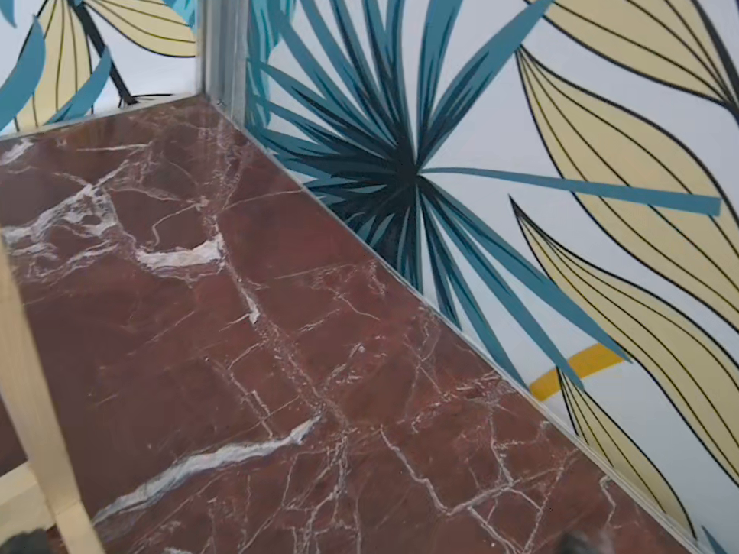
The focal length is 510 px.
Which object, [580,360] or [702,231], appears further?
[580,360]

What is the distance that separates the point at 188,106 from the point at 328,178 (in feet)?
0.518

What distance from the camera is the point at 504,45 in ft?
1.104

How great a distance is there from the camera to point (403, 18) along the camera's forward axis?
381 millimetres

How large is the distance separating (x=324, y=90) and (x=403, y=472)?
31.6 centimetres

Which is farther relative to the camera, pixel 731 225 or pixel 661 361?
pixel 661 361

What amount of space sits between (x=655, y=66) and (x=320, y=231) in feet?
0.775

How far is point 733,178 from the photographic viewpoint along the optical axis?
0.928 feet

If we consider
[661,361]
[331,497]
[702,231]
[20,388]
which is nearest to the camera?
[20,388]

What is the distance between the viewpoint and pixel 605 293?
0.351 meters

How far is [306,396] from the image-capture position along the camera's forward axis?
0.315 metres

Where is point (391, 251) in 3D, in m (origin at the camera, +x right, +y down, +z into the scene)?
(0.016, -0.022, 0.480)

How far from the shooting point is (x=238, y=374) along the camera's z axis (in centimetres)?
31.1

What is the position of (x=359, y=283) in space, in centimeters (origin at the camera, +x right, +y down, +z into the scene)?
(-1.0, 0.4, 39.0)

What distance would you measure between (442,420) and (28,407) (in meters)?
0.235

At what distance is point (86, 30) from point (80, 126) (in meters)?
0.084

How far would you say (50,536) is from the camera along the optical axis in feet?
0.736

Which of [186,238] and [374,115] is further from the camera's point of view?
[374,115]

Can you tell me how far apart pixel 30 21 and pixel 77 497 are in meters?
0.386

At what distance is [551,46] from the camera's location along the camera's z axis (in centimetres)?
31.8

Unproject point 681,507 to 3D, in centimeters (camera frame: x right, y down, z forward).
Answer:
(19.6, 13.8, 37.0)

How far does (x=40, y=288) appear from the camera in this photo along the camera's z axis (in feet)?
1.028

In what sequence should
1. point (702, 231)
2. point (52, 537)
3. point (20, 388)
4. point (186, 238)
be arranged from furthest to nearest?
point (186, 238) > point (702, 231) > point (52, 537) > point (20, 388)
